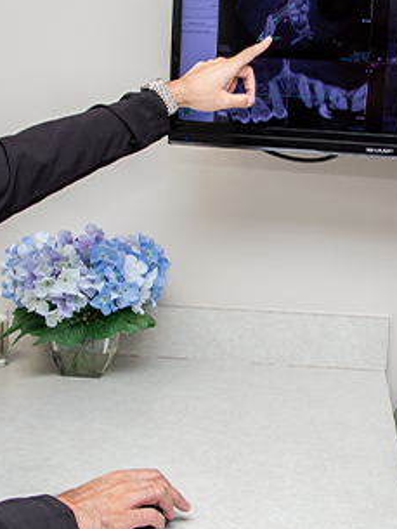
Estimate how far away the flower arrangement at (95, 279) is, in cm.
225.4
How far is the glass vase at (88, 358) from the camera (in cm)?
233.0
